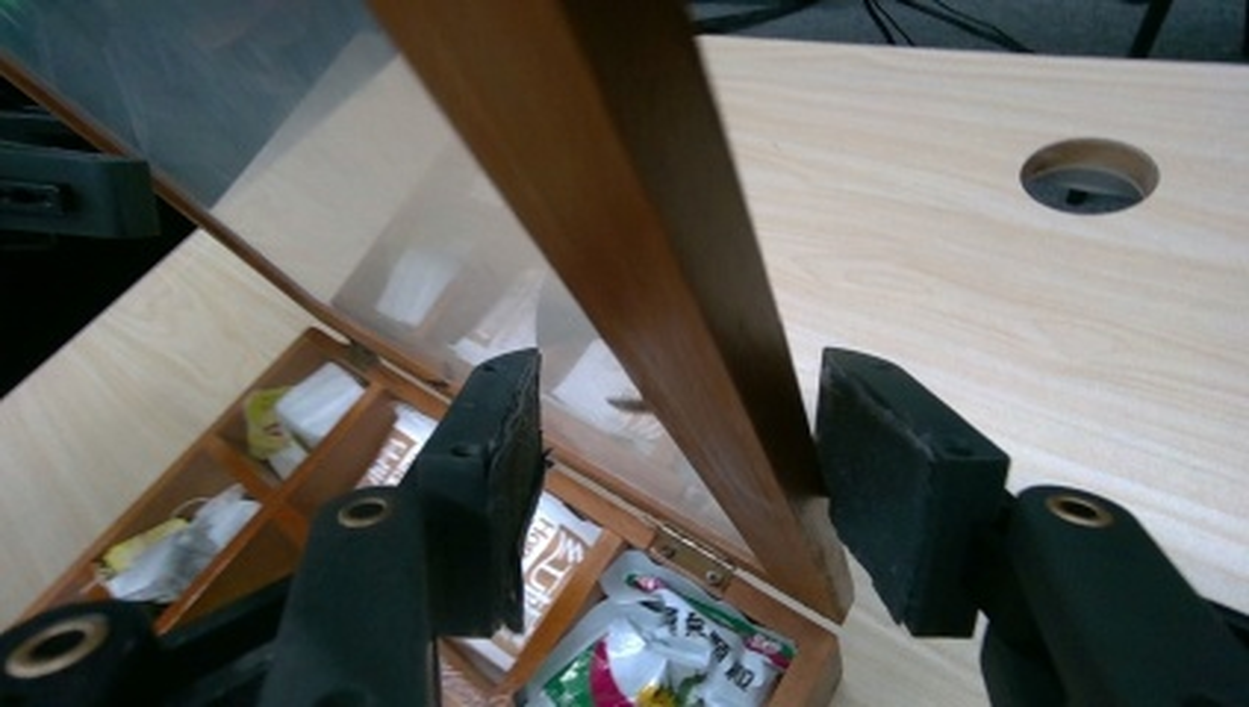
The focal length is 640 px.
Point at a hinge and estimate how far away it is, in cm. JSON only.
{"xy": [673, 549], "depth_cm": 18.3}
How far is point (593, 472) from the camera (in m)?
0.202
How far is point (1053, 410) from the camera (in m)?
0.225
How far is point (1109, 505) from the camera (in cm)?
6.7
